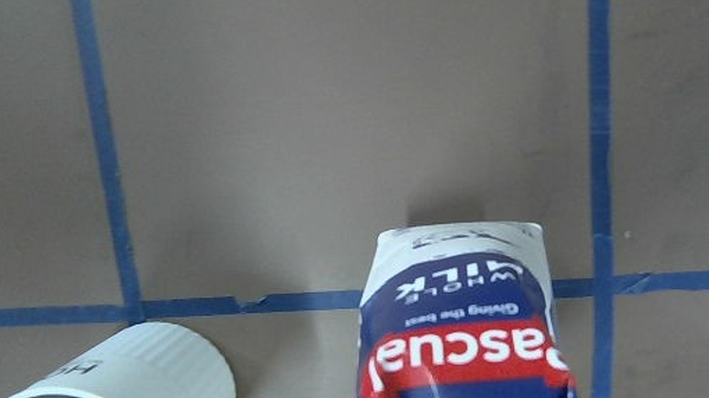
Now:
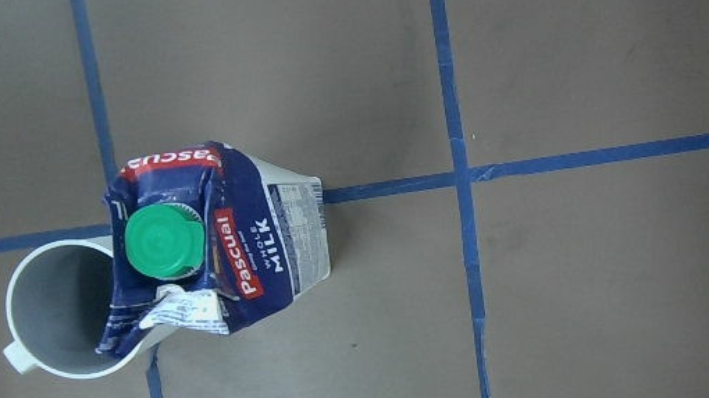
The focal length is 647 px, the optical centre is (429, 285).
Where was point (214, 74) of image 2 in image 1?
[272, 119]
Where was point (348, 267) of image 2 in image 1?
hidden
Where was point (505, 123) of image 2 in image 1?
[672, 219]
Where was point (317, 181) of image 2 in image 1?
hidden
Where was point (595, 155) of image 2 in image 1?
out of view
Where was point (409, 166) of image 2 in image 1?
hidden
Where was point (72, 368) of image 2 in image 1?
out of view
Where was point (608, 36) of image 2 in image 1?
out of view
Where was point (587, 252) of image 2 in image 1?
out of view
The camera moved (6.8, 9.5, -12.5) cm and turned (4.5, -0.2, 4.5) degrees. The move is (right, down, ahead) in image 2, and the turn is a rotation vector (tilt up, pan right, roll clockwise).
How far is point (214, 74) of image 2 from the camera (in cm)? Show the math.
In image 1: (272, 119)
Lens distortion: small
Without the rotation = (272, 119) rotated by (-4.5, 0.2, -4.5) degrees = (267, 185)
Disparity in y = 185 - 74 = 111 px
Pixels from centre = 185 - 285 = -100 px
Depth = (focal length × move down - pixels from centre × move ahead) / disparity = (647 × 9.5 - (-100) × (-12.5)) / 111 = (6146.5 - 1250) / 111 = 4896.5 / 111 = 44.1 cm
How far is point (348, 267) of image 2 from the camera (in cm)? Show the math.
In image 1: hidden, so can't triangulate
Estimated depth ≈ 46.8 cm
